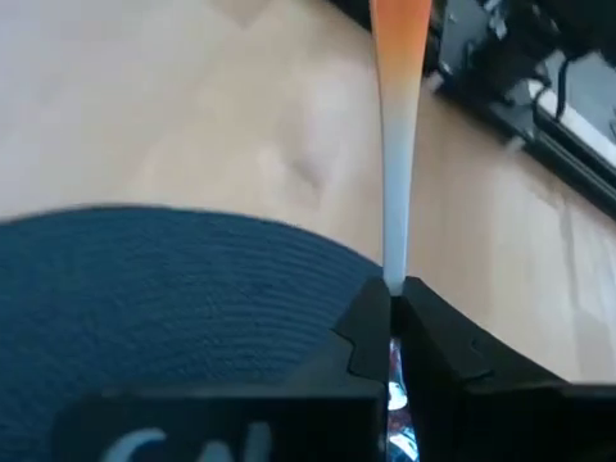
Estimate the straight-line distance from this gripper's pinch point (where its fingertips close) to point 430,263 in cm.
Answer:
12.3

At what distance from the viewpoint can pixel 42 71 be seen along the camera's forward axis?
166 mm

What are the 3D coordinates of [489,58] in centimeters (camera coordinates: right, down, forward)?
(13.8, -13.1, 30.0)

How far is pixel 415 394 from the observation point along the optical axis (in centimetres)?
7.6

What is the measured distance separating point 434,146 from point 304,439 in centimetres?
25.5

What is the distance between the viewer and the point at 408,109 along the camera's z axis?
0.090 metres

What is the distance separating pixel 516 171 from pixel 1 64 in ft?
1.001

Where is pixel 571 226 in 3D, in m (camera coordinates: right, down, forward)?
(0.211, -0.004, 0.311)

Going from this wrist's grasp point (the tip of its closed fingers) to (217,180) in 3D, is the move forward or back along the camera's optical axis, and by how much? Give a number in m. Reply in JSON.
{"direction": "forward", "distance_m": 0.075}

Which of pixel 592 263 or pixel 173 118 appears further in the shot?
pixel 592 263

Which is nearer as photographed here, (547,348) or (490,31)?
(547,348)

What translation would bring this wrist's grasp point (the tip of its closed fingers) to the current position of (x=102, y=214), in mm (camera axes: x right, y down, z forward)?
(-86, -22, 29)

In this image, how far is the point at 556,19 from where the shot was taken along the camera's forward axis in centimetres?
25.1

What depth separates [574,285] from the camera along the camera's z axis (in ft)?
0.924

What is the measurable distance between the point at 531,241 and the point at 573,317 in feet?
0.190

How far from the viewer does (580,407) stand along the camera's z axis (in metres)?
0.031

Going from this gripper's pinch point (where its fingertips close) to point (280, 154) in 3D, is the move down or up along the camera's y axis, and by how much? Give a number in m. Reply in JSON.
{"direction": "up", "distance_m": 0.055}

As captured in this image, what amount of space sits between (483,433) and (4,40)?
0.660ft

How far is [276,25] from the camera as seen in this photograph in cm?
23.6

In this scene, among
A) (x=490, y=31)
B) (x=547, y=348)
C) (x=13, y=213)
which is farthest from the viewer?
(x=490, y=31)

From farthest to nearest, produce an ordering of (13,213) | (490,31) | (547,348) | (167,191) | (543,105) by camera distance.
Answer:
(543,105), (490,31), (547,348), (167,191), (13,213)

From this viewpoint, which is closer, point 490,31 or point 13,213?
point 13,213

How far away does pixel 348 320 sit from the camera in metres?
0.076

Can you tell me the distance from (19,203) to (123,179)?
1.31 inches

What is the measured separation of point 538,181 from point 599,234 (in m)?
0.080

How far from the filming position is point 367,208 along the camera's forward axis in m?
0.217

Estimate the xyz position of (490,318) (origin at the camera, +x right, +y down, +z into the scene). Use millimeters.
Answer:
(105, 50, 229)
